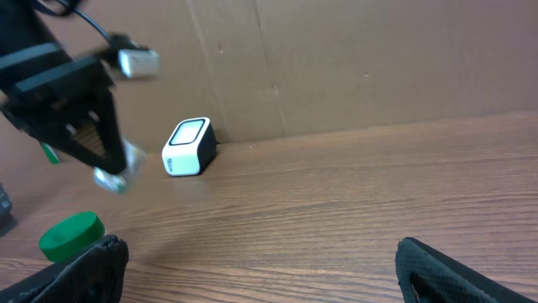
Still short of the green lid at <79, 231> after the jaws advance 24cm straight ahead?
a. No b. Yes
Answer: a. No
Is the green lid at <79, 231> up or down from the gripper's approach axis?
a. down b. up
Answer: a. down
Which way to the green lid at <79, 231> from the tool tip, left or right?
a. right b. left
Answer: b. left
